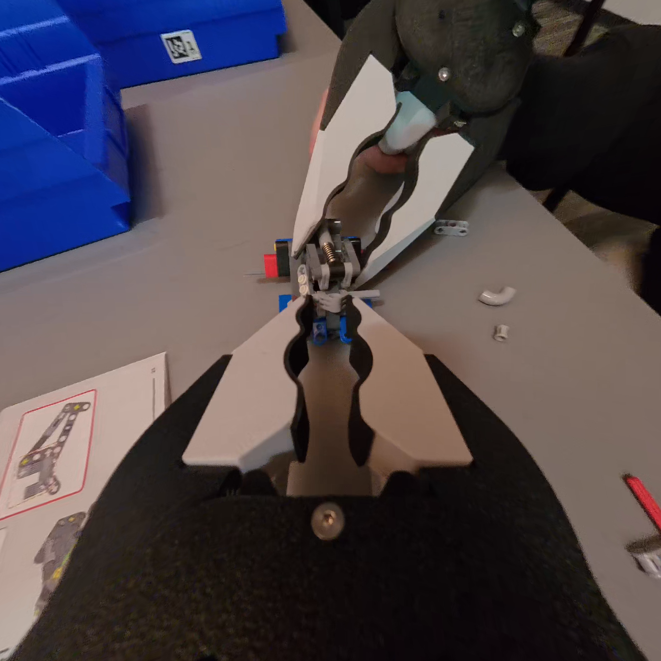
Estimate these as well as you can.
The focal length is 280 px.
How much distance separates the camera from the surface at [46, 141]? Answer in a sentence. The depth of the surface at [46, 141] is 16.3 centimeters.
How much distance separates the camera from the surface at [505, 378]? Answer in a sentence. The depth of the surface at [505, 378] is 15.7 centimeters.
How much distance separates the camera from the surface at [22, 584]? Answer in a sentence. The depth of the surface at [22, 584] is 12.3 centimeters.
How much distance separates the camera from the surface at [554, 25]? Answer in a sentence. The depth of the surface at [554, 25] is 185.2 centimeters.
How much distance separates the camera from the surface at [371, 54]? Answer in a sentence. The depth of the surface at [371, 54] is 13.4 centimeters.
